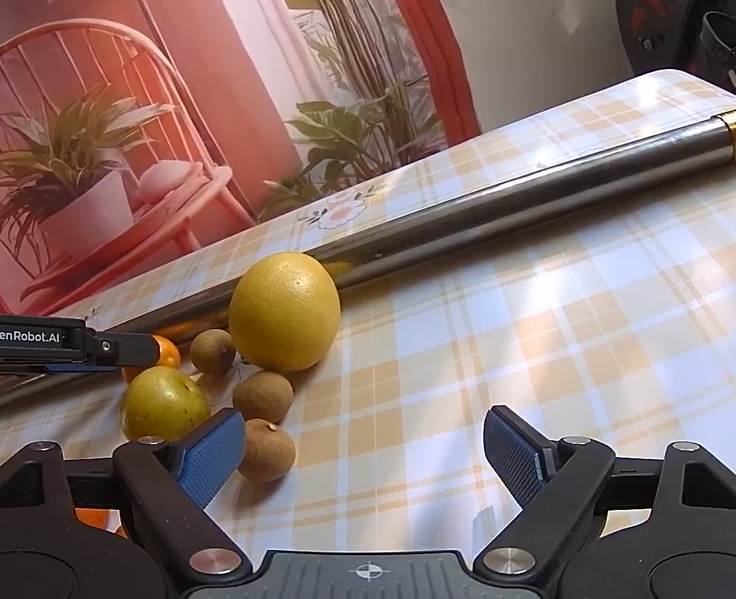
Prompt: does pixel (530, 180) sit further than 17 cm away from the lens
A. Yes
B. No
Response: A. Yes

Prompt: If I'm looking through this camera, how far away is pixel (627, 23)?
A. 66.1 cm
B. 138.0 cm
C. 95.5 cm
D. 45.8 cm
Response: C. 95.5 cm

Prompt: Length of the straight line joining pixel (157, 228) and pixel (9, 224)?
A. 48.7 cm
B. 33.3 cm
C. 22.8 cm
D. 15.5 cm
Response: C. 22.8 cm

